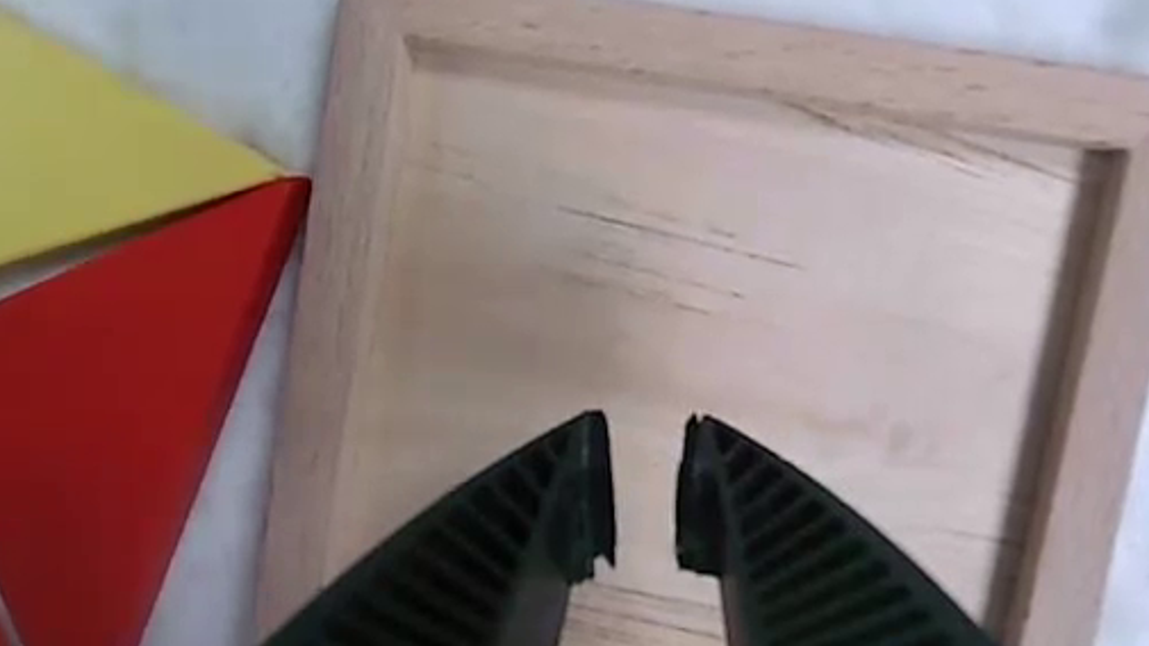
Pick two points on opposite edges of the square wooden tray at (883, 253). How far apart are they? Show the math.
Real size ≈ 12.4 cm
Opposite edges: (290, 372), (1120, 495)
Size in the image = √((1120 − 290)² + (495 − 372)²) = 839 px
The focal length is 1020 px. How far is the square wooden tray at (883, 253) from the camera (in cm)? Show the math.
Distance from the camera = focal length × real size ÷ size in the image = 1020 × 12.4 ÷ 839 = 15.1 cm
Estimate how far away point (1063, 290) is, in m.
0.150
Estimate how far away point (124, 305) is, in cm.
15.5
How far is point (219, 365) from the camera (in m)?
0.154
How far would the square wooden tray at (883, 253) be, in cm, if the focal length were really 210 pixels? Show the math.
Distance from the camera = focal length × real size ÷ size in the image = 210 × 12.4 ÷ 839 = 3.1 cm
